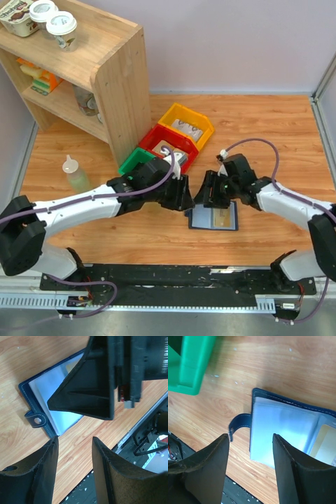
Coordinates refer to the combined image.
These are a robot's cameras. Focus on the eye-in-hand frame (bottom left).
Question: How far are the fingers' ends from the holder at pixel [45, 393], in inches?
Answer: 4.3

